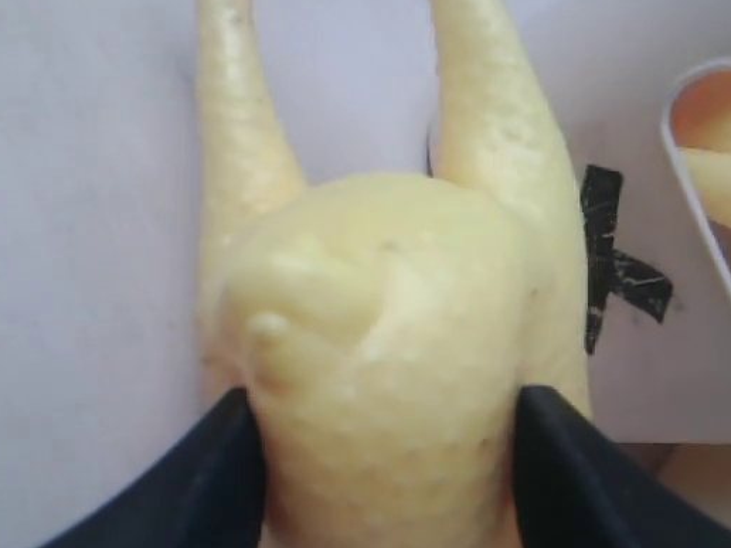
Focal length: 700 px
Along the optical axis, the spot at <191, 23> lies beyond the spot at <709, 306> by 2.9 centimeters.
As the crow flies, the spot at <405, 475> to the spot at <191, 23> is 16.2 centimeters.
In the real scene, the spot at <554, 482> and the spot at <709, 306> are separated by 10.8 centimeters, point to point.
Of the spot at <554, 482> and the spot at <493, 132>, the one in front from the camera's view is the spot at <554, 482>.
The picture puts the spot at <234, 384> at a depth of 11.4 centimeters.
Relative to the camera, the spot at <405, 475> sits at a depth of 10.0 centimeters.
